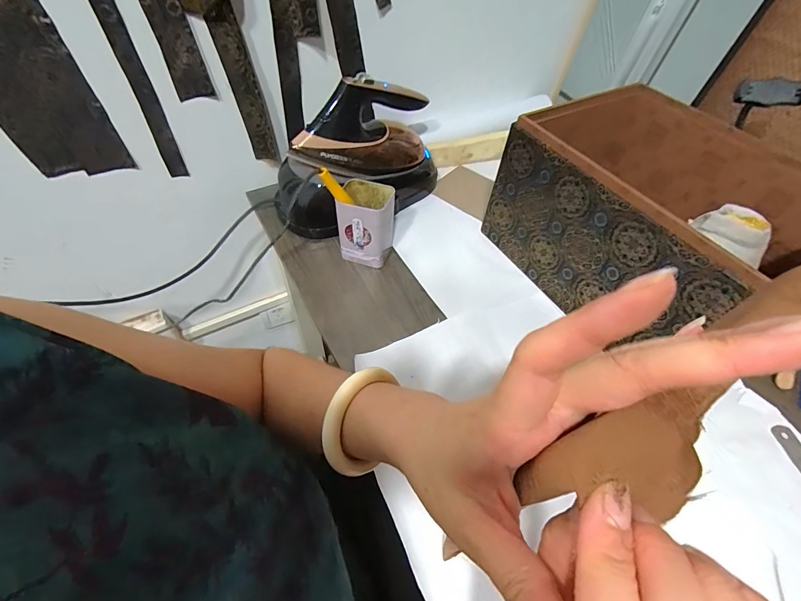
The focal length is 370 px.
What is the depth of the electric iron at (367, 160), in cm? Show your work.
Edges: (336, 86), (336, 236)
Real span parallel to the image plane ≈ 23.1 cm
Apparent span = 236 - 86 = 150 px
Distance = focal length · real span / apparent span = 370 · 23.1 / 150 = 57.0 cm
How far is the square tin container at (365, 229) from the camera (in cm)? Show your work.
Edges: (365, 180), (365, 265)
Real span parallel to the image plane ≈ 12.5 cm
Apparent span = 265 - 180 = 85 px
Distance = focal length · real span / apparent span = 370 · 12.5 / 85 = 54.4 cm
